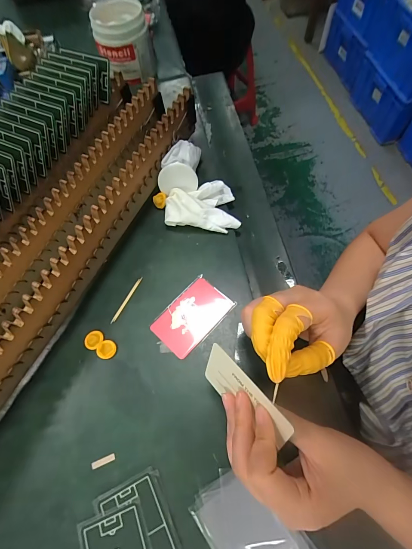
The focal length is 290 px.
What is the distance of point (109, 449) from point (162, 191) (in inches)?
12.06

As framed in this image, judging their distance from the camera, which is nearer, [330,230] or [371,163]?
[330,230]

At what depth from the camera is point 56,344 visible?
0.329 metres

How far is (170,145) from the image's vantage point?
0.387 meters

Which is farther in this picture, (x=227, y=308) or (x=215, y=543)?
(x=227, y=308)

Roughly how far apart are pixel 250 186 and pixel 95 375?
321 mm

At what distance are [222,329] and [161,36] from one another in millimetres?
601

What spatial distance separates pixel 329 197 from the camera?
133.7cm

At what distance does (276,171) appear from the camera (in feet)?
4.633

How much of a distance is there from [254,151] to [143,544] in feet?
4.954

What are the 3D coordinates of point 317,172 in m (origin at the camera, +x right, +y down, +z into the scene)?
(0.540, -0.496, 1.403)

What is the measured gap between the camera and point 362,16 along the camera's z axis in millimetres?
1619

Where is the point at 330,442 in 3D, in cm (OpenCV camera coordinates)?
(9.2, 12.4, 21.2)

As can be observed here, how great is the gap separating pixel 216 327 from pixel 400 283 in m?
0.184

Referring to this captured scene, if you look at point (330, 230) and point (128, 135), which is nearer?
point (128, 135)

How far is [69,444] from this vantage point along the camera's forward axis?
0.933ft

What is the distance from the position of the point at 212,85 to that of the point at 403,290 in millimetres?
459

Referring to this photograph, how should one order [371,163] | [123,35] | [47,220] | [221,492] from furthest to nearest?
1. [371,163]
2. [123,35]
3. [47,220]
4. [221,492]

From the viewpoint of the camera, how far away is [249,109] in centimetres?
152.5

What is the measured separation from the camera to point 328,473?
0.199m

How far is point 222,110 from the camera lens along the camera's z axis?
49.5 cm

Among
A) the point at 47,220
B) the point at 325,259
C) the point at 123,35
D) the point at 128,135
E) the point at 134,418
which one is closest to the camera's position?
the point at 134,418

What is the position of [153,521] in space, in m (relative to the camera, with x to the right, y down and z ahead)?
(-0.047, 0.218, 0.253)
